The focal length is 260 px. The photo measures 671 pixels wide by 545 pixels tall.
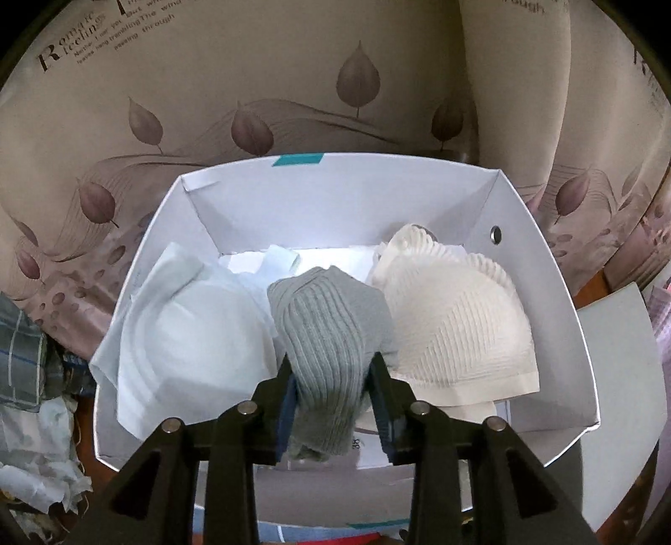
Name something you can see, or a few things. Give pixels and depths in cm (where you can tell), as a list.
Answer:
- white bra (188, 336): 14.0 cm
- grey roll (331, 336): 10.9 cm
- cream bra (453, 319)
- white box (557, 319)

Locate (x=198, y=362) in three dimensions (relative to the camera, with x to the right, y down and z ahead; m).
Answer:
(-0.079, 0.044, 0.134)

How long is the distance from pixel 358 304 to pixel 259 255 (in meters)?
0.18

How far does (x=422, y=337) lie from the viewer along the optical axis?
15.4 centimetres

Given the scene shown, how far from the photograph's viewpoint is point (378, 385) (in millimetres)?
92

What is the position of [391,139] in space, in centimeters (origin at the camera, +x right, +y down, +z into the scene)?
(8.4, -20.9, 31.4)

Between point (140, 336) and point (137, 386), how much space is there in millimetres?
31

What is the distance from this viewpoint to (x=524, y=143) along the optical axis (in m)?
0.16

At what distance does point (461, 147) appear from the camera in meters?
0.31

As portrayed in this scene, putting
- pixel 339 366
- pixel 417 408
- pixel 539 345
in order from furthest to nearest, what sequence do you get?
pixel 539 345 > pixel 339 366 > pixel 417 408

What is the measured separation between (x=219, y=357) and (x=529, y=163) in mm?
305

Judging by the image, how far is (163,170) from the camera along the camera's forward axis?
1.076 ft

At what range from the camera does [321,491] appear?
16.1 cm

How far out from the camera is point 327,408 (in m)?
0.11

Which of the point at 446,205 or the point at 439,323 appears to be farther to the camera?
the point at 446,205

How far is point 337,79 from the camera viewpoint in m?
0.23

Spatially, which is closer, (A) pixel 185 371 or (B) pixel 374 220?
(A) pixel 185 371

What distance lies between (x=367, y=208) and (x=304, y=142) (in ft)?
0.55
